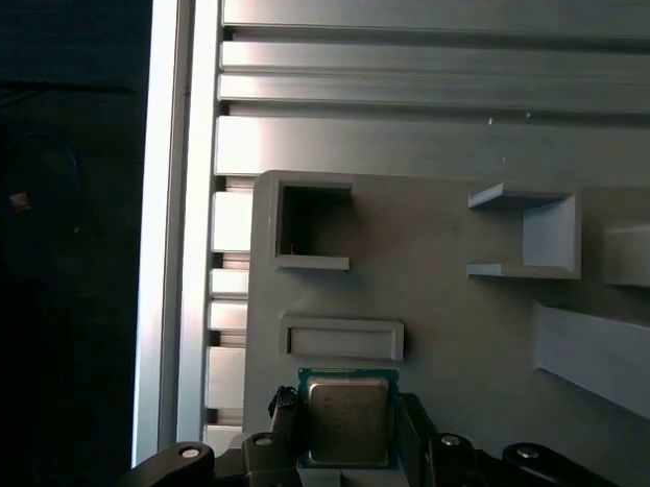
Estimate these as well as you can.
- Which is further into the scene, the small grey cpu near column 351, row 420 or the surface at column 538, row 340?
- The surface at column 538, row 340, by depth.
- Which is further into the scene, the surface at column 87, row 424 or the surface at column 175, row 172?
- The surface at column 87, row 424, by depth.
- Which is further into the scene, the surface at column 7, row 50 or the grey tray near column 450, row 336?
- The surface at column 7, row 50, by depth.
